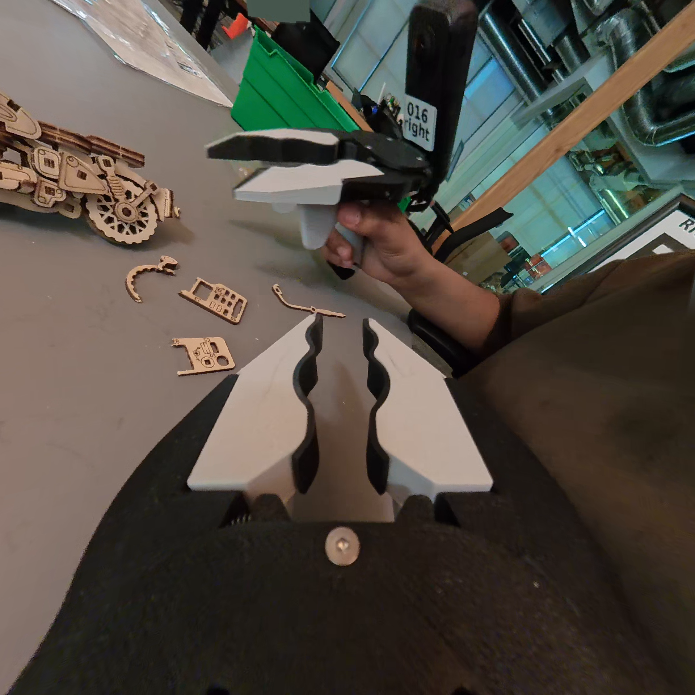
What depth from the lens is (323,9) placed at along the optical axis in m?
4.255

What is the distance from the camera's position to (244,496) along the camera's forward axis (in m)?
0.062

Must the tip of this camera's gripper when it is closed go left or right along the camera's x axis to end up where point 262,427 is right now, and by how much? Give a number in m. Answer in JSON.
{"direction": "left", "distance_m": 0.022}

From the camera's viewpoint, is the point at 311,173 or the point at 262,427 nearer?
the point at 262,427

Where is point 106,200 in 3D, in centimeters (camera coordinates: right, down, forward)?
(-13.2, -8.0, 16.0)

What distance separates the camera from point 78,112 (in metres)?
0.210

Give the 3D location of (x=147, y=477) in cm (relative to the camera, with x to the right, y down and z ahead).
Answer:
(-4.4, 2.9, 6.4)

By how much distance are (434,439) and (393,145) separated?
25.3cm

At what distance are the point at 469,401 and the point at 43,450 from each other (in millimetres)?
144

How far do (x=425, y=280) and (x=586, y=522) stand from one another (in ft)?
0.765

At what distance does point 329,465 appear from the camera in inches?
7.12

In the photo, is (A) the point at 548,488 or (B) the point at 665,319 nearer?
(A) the point at 548,488

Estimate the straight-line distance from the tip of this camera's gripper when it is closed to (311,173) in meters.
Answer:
0.102

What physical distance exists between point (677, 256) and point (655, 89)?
401.9 centimetres

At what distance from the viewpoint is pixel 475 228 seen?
6.750ft

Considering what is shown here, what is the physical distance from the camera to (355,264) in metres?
0.303

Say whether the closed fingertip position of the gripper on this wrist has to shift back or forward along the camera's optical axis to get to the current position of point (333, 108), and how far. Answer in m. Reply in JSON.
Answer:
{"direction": "forward", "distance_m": 0.387}

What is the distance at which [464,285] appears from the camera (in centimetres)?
35.5

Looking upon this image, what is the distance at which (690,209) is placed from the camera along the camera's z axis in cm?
60.1

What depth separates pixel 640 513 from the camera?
0.161m

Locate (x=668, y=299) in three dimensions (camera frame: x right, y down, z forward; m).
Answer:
(0.260, -0.039, 0.236)

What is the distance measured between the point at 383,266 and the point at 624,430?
8.95 inches

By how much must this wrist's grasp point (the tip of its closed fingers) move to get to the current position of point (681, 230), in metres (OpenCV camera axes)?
(0.693, -0.228, 0.453)

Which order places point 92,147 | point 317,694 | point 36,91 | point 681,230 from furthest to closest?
point 681,230 > point 36,91 > point 92,147 > point 317,694

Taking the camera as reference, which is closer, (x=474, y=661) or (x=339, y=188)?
(x=474, y=661)

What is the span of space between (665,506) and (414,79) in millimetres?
310

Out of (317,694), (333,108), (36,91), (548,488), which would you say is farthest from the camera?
(333,108)
